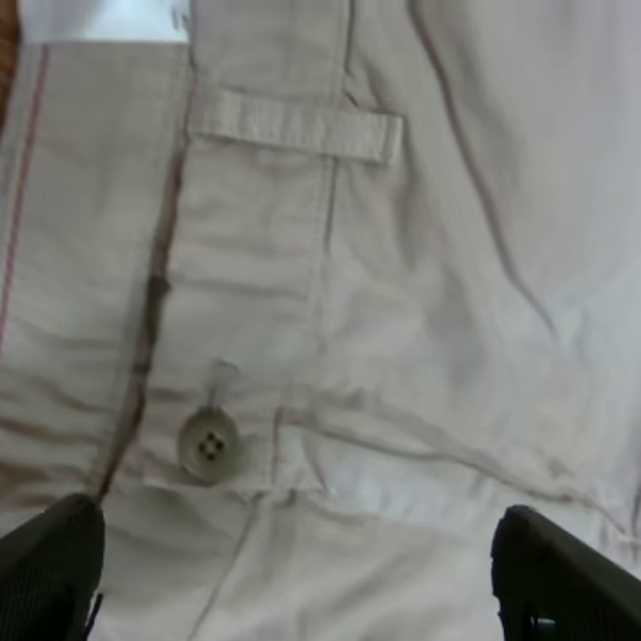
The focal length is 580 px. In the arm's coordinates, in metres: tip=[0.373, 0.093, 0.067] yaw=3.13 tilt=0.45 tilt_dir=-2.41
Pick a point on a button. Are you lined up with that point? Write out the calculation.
Button: pixel (205, 442)
Spot straight below the gripper: (211, 400)
Gap right in the image: about -0.002 m
Gap up in the image: about -0.012 m
Image right, in the arm's axes = (cos(yaw), sin(yaw)) = (cos(3.13), sin(3.13)) = (-1.000, 0.012)
Image up, in the arm's axes = (-sin(yaw), cos(yaw)) = (-0.012, -1.000)
Move = gap right * image right + gap up * image up = -0.002 * (-1.000, 0.012) + (-0.012) * (-0.012, -1.000) = (0.002, 0.012) m
New position = tip + move = (0.373, 0.093) + (0.002, 0.012) = (0.375, 0.105) m
Distance to move = sqrt(0.002^2 + 0.012^2) = 0.012 m
Lined up (within 0.02 m)? 0.012 < 0.02, so yes
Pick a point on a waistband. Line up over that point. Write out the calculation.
Waistband: pixel (88, 267)
Spot straight below the gripper: (211, 400)
Gap right in the image: about -0.031 m
Gap up in the image: about 0.038 m
Image right, in the arm's axes = (cos(yaw), sin(yaw)) = (cos(3.13), sin(3.13)) = (-1.000, 0.012)
Image up, in the arm's axes = (-sin(yaw), cos(yaw)) = (-0.012, -1.000)
Move = gap right * image right + gap up * image up = -0.031 * (-1.000, 0.012) + 0.038 * (-0.012, -1.000) = (0.031, -0.038) m
New position = tip + move = (0.373, 0.093) + (0.031, -0.038) = (0.404, 0.055) m
Distance to move = sqrt(0.031^2 + (-0.038)^2) = 0.049 m
Lined up before moving (within 0.02 m)? 0.049 >= 0.02, so no
